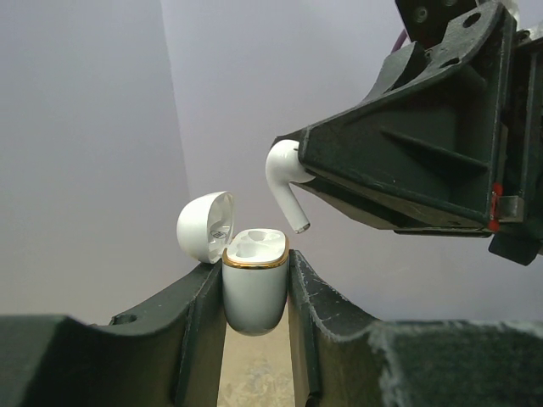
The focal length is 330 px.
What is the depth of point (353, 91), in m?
0.635
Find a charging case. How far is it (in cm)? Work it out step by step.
Location: (253, 256)
Edge pixels: (204, 196), (281, 317)
Size in pixels = √((281 − 204)² + (317 − 196)²) = 143 px
Real size ≈ 5.1 cm
Depth = focal length × real size / size in pixels = 330 × 5.1 / 143 = 11.8 cm
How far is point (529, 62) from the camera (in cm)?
14.6
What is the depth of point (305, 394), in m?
0.069
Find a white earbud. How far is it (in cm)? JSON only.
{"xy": [285, 170], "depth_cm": 10.9}
